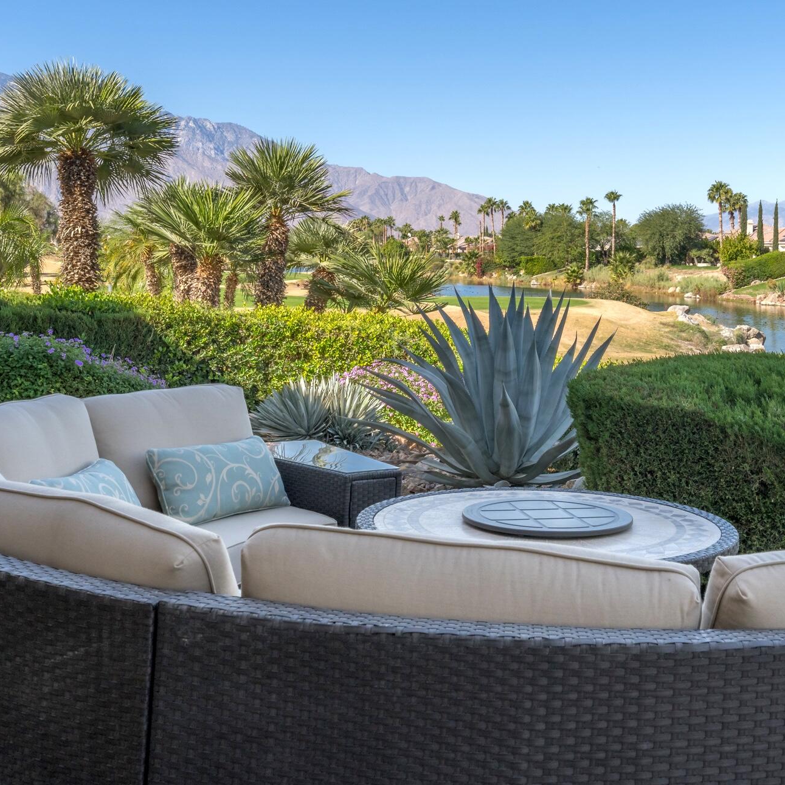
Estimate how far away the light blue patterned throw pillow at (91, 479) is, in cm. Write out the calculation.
Edges: (31, 481), (140, 503)
True size: about 31.8 cm
Apparent size = sqrt((140 - 31)^2 + (503 - 481)^2) = 111 px
Focal length: about 950 px
Distance = focal length * true size / apparent size = 950 * 31.8 / 111 = 272.2 cm
